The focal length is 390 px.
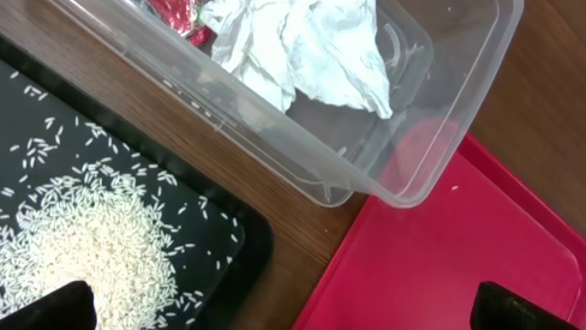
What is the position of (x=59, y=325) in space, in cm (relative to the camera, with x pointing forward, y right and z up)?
(8.0, -4.9, -3.4)

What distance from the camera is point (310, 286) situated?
0.318 m

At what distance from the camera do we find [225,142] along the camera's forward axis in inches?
11.68

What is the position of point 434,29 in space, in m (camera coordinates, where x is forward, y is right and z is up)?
(0.340, 0.123, 0.118)

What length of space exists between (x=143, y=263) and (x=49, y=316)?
8.01 inches

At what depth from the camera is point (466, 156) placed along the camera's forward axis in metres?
0.374

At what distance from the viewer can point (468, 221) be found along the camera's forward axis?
14.72 inches

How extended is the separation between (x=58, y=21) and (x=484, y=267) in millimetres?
415

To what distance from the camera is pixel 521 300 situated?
8.1cm

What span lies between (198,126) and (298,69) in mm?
88

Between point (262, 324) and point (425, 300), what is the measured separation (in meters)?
0.153

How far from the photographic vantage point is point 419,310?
350mm

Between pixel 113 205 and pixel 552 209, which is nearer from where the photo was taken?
pixel 113 205

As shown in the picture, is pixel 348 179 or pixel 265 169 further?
pixel 265 169

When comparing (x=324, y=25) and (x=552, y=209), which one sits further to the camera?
(x=552, y=209)

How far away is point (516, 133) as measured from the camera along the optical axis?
40.5cm

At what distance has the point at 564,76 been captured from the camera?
1.431ft

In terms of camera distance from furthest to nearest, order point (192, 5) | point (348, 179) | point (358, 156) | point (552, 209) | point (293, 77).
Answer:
point (552, 209) > point (358, 156) > point (293, 77) > point (192, 5) > point (348, 179)

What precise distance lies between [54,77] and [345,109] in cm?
21.3

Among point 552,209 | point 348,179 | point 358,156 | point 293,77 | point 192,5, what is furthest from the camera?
point 552,209

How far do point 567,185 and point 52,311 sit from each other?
0.497m

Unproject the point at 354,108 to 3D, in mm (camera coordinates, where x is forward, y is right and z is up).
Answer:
(324, 51, 47)

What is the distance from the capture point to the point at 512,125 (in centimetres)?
40.4
